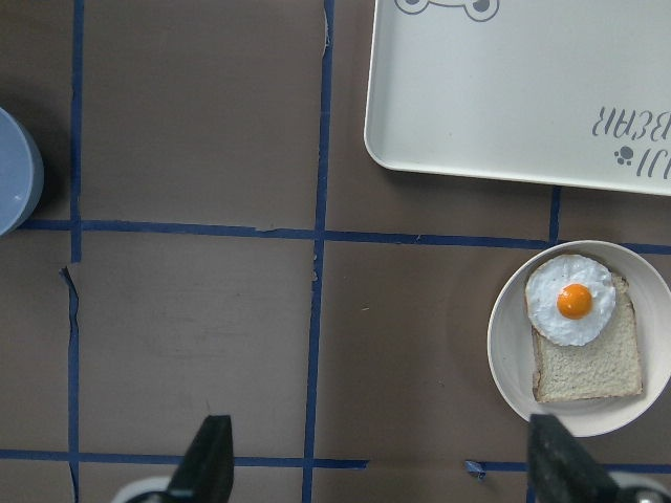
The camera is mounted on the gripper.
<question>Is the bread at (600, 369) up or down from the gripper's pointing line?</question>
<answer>Down</answer>
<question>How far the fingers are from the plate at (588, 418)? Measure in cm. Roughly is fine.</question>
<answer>44cm</answer>
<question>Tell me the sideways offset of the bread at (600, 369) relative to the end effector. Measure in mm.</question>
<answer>Right 255mm</answer>
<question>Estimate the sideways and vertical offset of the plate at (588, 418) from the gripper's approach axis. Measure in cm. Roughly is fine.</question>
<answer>Right 25cm; down 15cm</answer>
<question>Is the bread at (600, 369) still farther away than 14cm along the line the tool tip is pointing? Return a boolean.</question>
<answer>True</answer>
